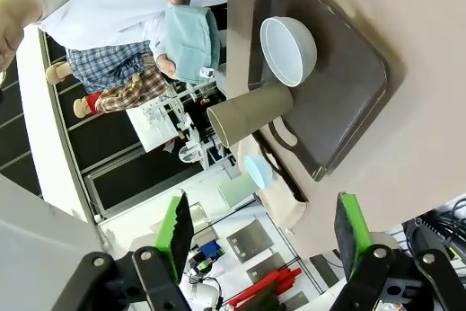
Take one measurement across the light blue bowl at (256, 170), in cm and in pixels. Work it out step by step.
True size ~ 10.1 cm
Opposite edges: (249, 156), (268, 184)
Size in the image = sqrt((268 - 249)**2 + (184 - 156)**2) = 34 px
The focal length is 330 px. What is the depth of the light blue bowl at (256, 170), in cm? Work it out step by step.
Distance = focal length * true size / size in the image = 330 * 10.1 / 34 = 98.0 cm
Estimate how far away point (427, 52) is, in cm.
32.2
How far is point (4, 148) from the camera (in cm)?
398.4
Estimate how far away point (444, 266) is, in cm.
8.7
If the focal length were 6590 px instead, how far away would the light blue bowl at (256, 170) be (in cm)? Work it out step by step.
Distance = focal length * true size / size in the image = 6590 * 10.1 / 34 = 1957.6 cm
